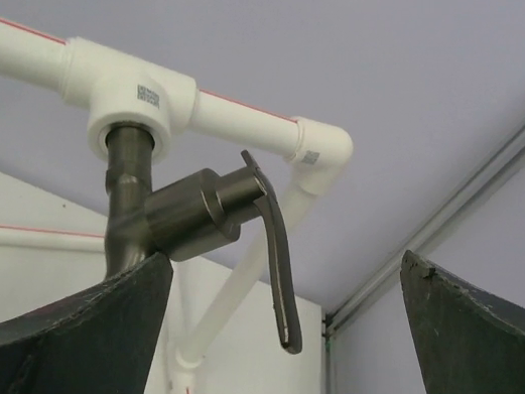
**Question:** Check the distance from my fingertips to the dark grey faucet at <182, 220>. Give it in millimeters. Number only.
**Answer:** 41

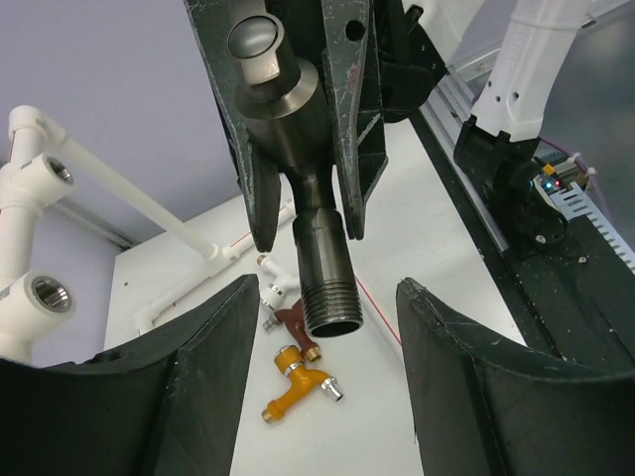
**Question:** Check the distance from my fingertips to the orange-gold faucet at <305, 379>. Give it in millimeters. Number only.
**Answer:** 417

